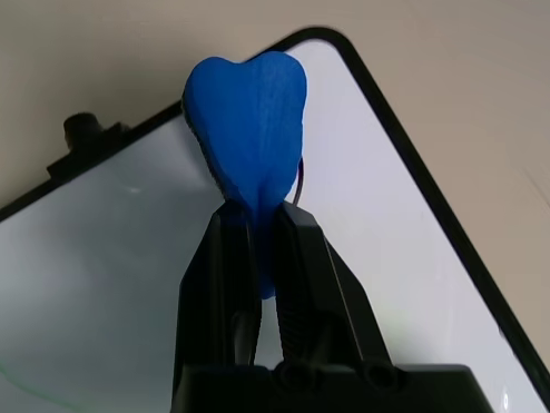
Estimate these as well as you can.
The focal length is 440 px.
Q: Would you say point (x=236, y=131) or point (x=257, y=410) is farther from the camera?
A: point (x=236, y=131)
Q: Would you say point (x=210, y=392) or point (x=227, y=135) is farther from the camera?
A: point (x=227, y=135)
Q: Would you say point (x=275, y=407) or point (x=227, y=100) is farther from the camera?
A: point (x=227, y=100)
